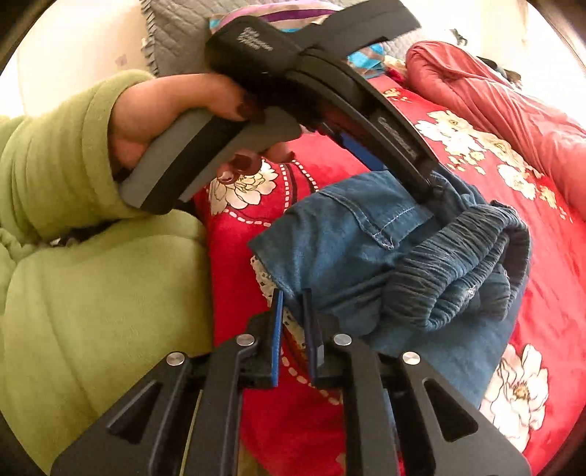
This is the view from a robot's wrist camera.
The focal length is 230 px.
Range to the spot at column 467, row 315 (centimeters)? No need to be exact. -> 10
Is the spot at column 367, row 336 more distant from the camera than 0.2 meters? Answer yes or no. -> No
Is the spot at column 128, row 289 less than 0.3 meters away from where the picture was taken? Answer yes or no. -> Yes
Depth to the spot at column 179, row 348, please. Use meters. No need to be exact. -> 0.13
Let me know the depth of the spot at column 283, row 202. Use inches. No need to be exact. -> 8
